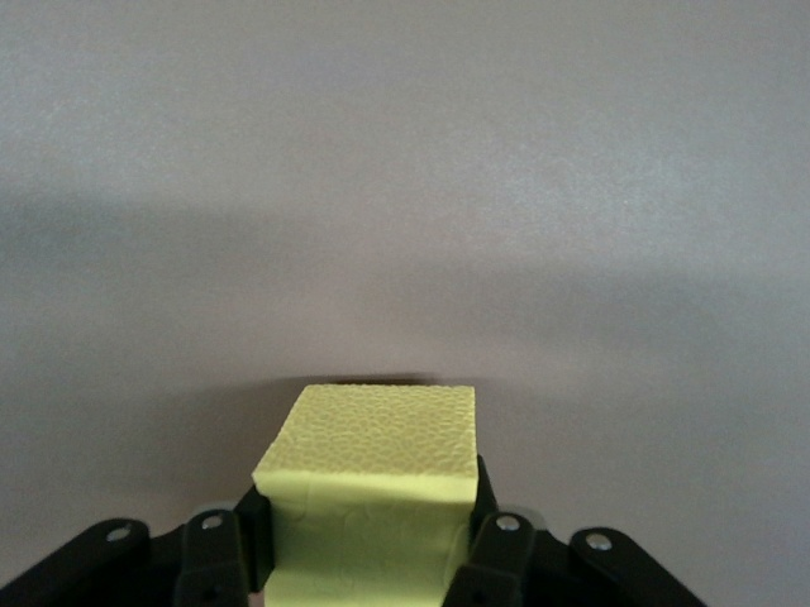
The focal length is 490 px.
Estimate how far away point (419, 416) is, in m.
0.15
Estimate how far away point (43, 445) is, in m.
0.18
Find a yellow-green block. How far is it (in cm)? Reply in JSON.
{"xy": [367, 474], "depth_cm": 12.0}
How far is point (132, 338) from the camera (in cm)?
18.0
